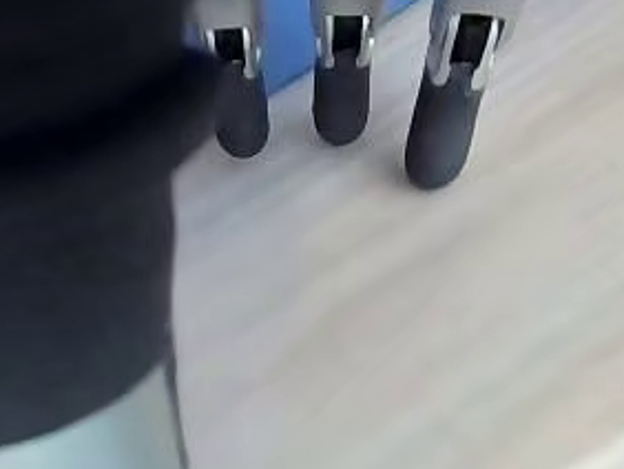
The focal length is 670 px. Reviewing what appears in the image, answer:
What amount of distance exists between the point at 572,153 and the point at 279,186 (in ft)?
0.21

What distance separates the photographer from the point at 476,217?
0.14 m

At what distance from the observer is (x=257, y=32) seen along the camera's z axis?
148mm

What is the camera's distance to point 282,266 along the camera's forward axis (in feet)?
0.48

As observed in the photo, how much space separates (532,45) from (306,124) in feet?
0.19

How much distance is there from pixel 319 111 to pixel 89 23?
117mm

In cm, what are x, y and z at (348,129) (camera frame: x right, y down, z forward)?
(0.8, -2.5, 16.4)

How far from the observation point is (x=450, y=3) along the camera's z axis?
0.14 meters

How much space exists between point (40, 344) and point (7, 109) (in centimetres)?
1.7

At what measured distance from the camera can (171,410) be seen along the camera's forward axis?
6.5 cm

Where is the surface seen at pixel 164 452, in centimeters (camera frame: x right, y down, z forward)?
(-1.4, 2.1, 6.3)

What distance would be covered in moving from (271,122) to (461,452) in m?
0.10

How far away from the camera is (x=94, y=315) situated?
0.05 m

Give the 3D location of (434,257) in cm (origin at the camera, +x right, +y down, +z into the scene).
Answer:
(2.4, 0.5, 13.4)

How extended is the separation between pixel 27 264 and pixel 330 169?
0.12m

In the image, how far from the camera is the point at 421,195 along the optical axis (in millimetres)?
149

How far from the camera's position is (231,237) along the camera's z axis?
0.16 m

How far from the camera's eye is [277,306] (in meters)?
0.14
